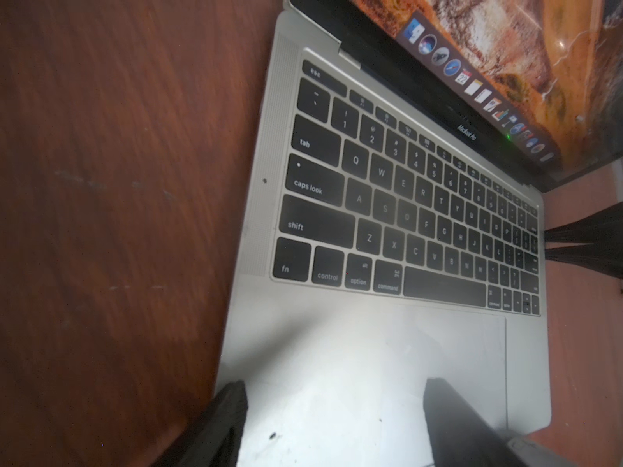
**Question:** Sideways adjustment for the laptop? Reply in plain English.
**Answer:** 6.3 cm right, approximately.

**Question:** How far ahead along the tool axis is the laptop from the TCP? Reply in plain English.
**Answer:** Something like 13.8 cm.

